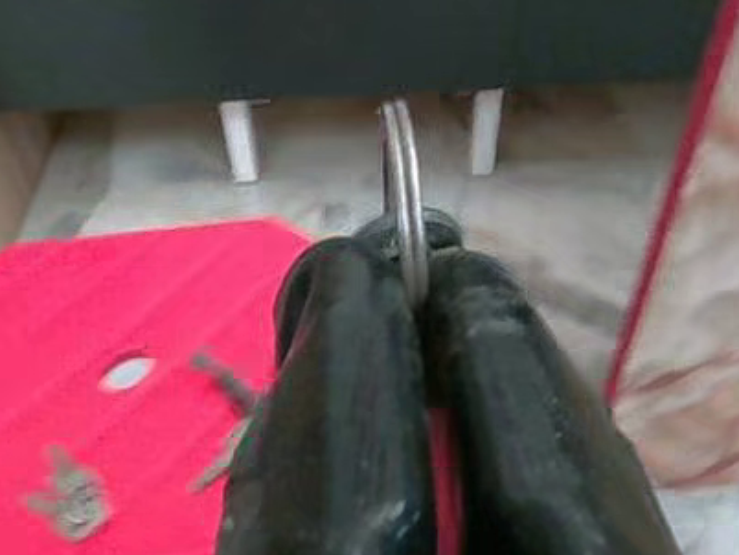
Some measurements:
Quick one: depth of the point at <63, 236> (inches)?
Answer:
47.0 in
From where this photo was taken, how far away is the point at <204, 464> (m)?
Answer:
0.384 m
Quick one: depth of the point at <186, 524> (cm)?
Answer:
36.0 cm
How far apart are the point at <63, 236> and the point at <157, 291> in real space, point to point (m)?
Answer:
0.802 m
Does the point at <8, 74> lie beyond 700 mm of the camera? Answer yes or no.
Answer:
Yes
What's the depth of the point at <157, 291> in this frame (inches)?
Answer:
18.9 in
